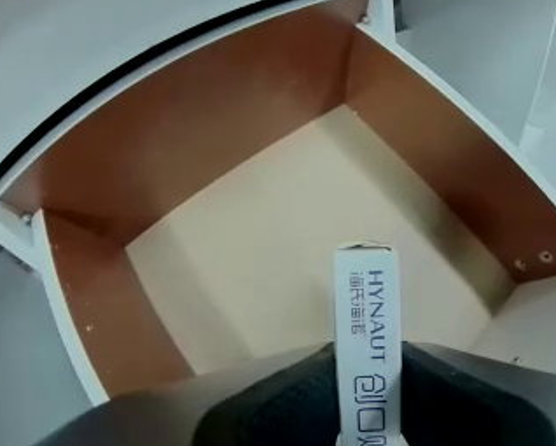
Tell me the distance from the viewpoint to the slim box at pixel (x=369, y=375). The depth is 81mm.
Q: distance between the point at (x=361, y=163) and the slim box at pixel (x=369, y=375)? That's roughly 193mm.
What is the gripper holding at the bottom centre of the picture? A small white printed box
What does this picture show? A dark gripper holds a slim white box with printed lettering over an open, empty drawer with brown sides and a pale bottom.
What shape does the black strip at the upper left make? It makes a curved arc.
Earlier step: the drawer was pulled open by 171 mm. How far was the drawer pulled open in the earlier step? 171 mm
